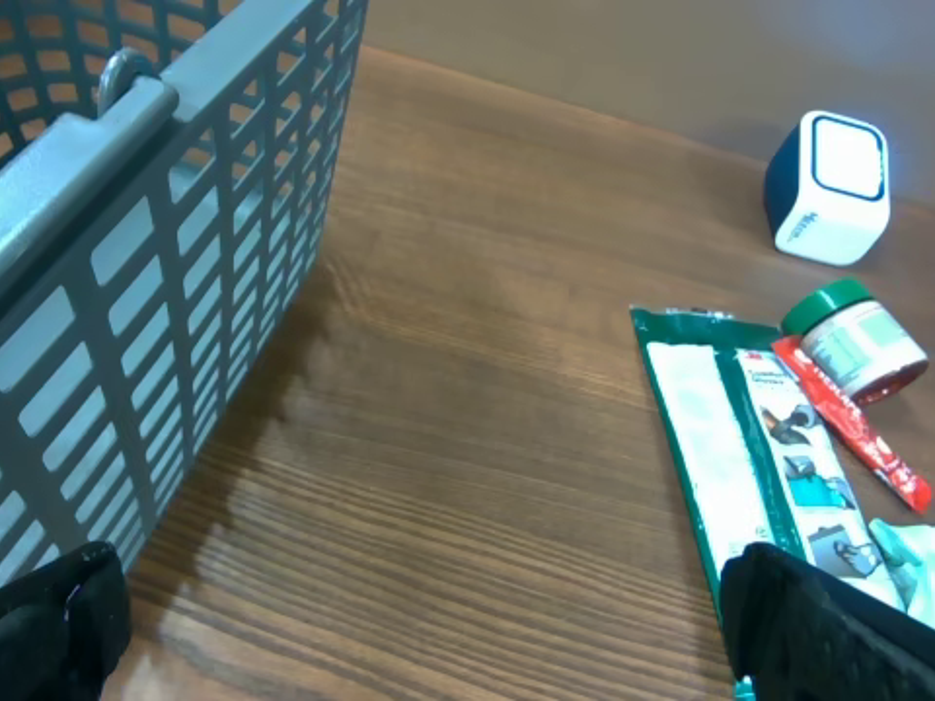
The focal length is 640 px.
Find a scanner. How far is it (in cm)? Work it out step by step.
Location: (828, 185)
Edges: (826, 111), (826, 263)
Span in the image = 263 - 111 = 152 px
Actual span ≈ 14.5 cm
Distance from the camera = focal length * actual span / span in the image = 640 * 14.5 / 152 = 61.1 cm
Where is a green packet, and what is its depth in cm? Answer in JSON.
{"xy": [725, 448], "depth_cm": 44.3}
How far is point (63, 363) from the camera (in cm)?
17.0
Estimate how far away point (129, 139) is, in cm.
14.3
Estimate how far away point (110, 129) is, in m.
0.142
